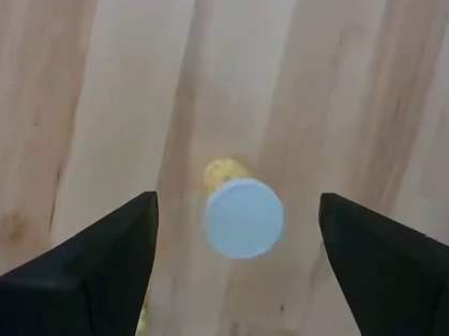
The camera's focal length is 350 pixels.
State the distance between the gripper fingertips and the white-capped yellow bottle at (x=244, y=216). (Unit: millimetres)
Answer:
6 millimetres
